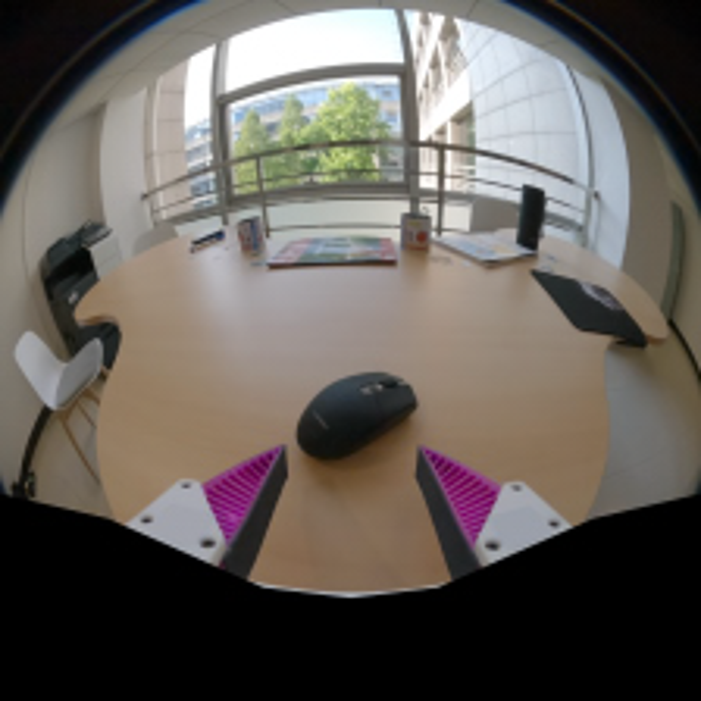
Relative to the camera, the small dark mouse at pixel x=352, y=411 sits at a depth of 20.7 centimeters.
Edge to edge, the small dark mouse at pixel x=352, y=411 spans 5.7 centimeters.
